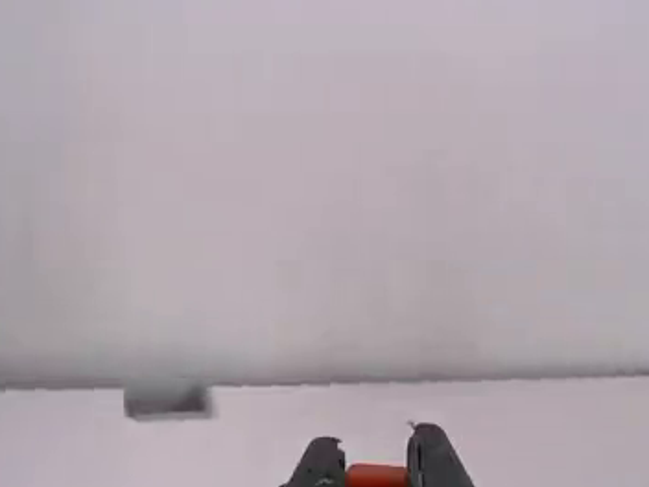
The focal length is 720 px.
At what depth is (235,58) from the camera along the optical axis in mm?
436

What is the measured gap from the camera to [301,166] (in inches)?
19.66

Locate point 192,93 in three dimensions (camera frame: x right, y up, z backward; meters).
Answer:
(-0.080, 0.092, -0.441)

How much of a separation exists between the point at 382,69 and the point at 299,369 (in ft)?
0.900

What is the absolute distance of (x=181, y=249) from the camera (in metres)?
0.509

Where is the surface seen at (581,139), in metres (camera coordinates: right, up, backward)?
(0.210, 0.085, -0.570)

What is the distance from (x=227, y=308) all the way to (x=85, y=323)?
101 mm

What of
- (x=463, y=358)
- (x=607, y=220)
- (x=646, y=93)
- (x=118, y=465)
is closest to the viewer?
(x=118, y=465)

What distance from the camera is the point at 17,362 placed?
20.49 inches

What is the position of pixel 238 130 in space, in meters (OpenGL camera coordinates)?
(-0.055, 0.073, -0.466)

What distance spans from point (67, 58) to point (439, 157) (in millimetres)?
265

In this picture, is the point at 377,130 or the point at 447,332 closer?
the point at 377,130

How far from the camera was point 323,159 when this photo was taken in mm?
501

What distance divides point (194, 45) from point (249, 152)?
0.083m

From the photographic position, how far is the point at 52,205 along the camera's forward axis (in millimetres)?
457

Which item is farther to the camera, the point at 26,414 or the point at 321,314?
the point at 321,314

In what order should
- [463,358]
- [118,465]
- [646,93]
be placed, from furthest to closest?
[463,358] → [646,93] → [118,465]

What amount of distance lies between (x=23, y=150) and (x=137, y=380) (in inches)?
8.34

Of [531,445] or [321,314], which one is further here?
[531,445]

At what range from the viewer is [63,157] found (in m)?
0.441

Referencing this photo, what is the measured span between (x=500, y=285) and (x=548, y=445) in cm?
15.3

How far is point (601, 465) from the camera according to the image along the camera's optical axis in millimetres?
652

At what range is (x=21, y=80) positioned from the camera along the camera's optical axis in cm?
40.6
